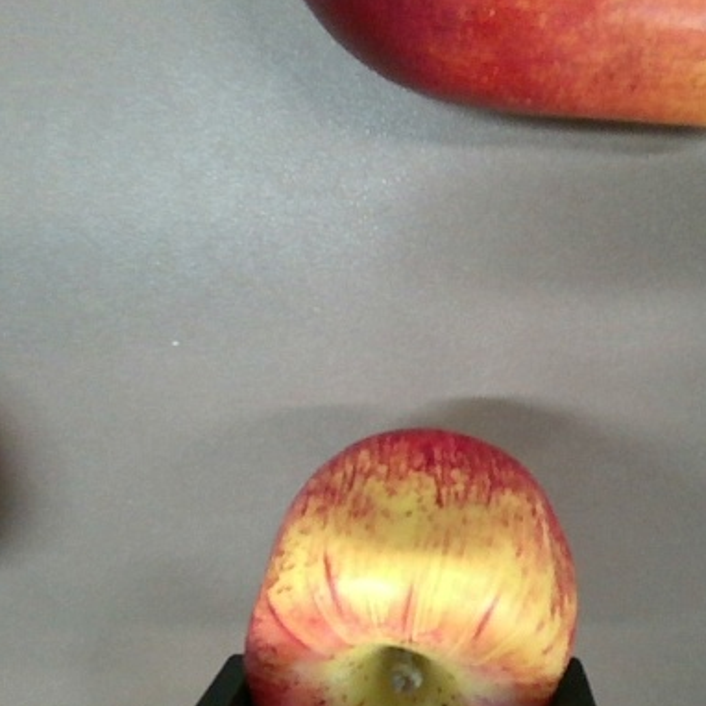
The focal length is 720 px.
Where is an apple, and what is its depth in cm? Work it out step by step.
Location: (411, 638)
Edges: (267, 571), (563, 665)
Size in the image = √((563 - 267)² + (665 - 571)²) = 311 px
Physical size ≈ 5.9 cm
Depth = focal length · physical size / size in the image = 720 · 5.9 / 311 = 13.7 cm
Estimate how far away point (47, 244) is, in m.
0.20
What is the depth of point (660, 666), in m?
0.22
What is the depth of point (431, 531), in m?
0.13
